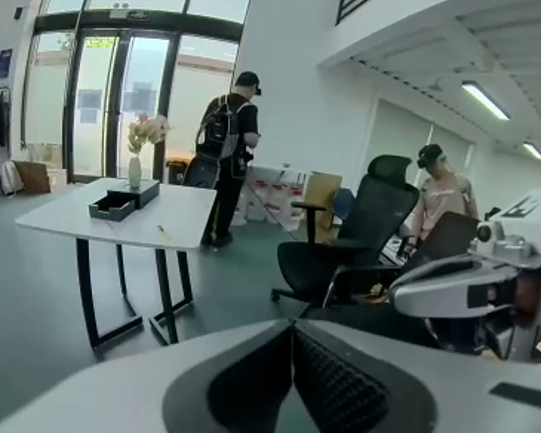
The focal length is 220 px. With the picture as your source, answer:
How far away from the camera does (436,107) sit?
3.574 metres

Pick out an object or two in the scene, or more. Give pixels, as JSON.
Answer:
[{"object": "box", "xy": [111, 205]}]

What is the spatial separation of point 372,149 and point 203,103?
3.035 meters

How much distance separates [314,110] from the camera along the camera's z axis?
327.2 cm

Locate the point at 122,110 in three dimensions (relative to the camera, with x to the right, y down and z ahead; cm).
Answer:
(-232.9, -161.8, 298.7)

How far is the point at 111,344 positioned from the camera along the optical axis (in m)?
1.007

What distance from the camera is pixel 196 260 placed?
1.943 metres

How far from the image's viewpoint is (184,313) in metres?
1.348

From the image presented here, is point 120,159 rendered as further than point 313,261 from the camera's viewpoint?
Yes

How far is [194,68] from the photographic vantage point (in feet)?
9.966

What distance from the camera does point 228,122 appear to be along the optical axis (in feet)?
5.645

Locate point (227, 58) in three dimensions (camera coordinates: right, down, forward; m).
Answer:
(-0.720, -2.468, 3.068)

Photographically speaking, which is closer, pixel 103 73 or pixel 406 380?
pixel 406 380

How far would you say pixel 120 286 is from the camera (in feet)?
4.679

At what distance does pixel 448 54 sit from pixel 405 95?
167.6cm

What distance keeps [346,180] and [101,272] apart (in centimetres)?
367.5

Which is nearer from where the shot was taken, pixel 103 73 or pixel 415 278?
pixel 415 278

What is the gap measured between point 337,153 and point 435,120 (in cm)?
242.3
